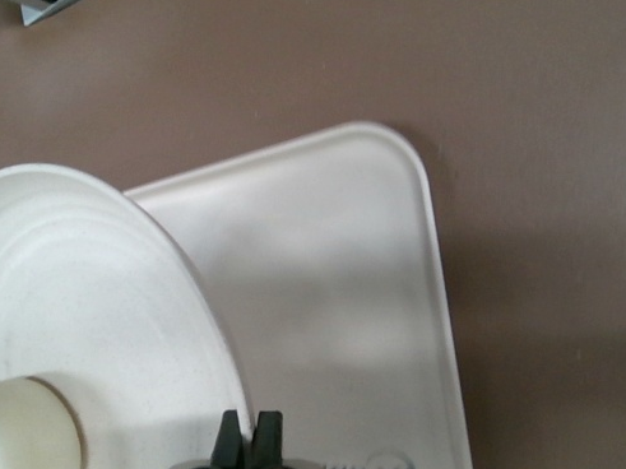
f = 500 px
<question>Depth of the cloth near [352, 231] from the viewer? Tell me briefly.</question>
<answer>This photo doesn't show any cloth.</answer>
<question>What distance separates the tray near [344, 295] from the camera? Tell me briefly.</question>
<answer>The z-distance from the camera to the tray near [344, 295] is 24.4 centimeters.</answer>
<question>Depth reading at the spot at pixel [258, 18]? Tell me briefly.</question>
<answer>In camera coordinates, the spot at pixel [258, 18] has a depth of 26.7 centimeters.</answer>
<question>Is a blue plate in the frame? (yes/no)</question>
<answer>no</answer>
